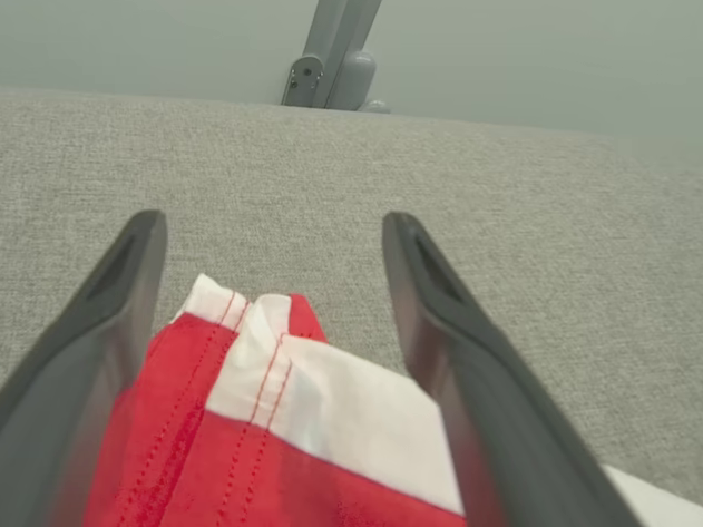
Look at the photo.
> Could you work out the distance between pixel [132, 474] and pixel [215, 157]? Report lengths in centimeters.
A straight line from pixel [132, 474] to pixel [215, 157] would be 12 centimetres long.
> Find the depth of pixel [215, 157]. Report lengths in centimeters.
The image puts pixel [215, 157] at a depth of 21 centimetres.
> Give me the range from the camera to pixel [430, 276]. Report lengths in centimeters.
Pixel [430, 276] appears at a camera distance of 10 centimetres.
> Answer this for the image: pixel [558, 48] closer to the camera than pixel [49, 62]? (yes/no)
No.
> What's the z-distance of pixel [515, 18] from the camera? Report lengths in centimeters.
Seen from the camera, pixel [515, 18] lies at a depth of 59 centimetres.
> Depth of pixel [132, 474] from the viewer? Report lengths in centimeters.
Pixel [132, 474] lies at roughly 12 centimetres from the camera.
